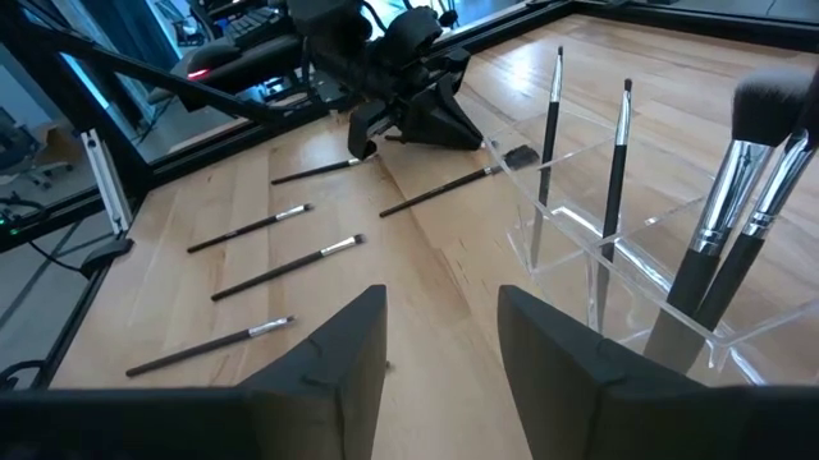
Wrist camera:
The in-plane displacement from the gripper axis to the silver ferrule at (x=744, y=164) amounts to 122 mm to the right and 24 mm up.
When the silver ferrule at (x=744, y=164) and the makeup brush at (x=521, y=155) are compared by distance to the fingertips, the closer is the silver ferrule.
